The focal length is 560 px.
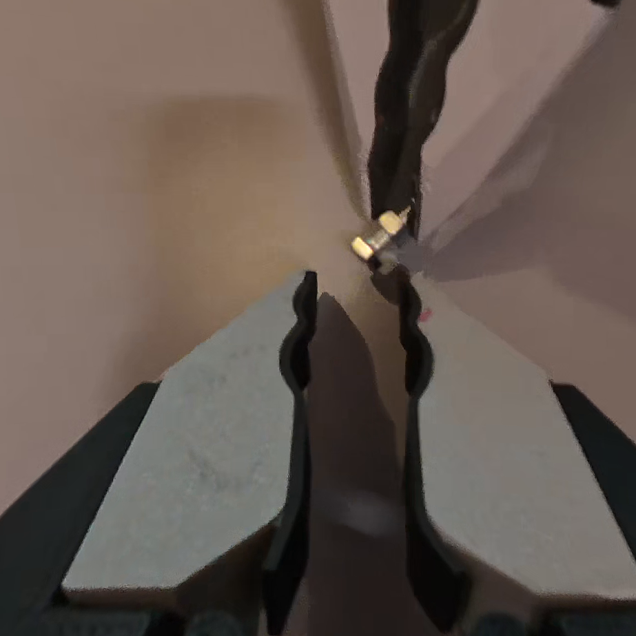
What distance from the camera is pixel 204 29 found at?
19.5 cm

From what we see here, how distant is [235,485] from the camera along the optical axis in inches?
3.04

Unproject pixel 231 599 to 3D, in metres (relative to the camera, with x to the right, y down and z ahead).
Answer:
(-0.010, 0.035, 0.069)

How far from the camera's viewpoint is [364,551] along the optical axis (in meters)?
0.144

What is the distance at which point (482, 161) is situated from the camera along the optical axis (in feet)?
0.404

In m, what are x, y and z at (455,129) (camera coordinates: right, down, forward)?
(0.031, -0.040, 0.118)

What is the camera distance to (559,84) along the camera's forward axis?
0.161 m

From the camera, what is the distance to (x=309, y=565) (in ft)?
0.480

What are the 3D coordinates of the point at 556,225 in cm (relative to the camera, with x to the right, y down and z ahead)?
(6.8, -2.6, 15.2)

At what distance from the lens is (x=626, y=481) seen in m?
0.073

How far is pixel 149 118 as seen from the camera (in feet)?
0.627

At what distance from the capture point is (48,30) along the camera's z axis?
0.686 ft
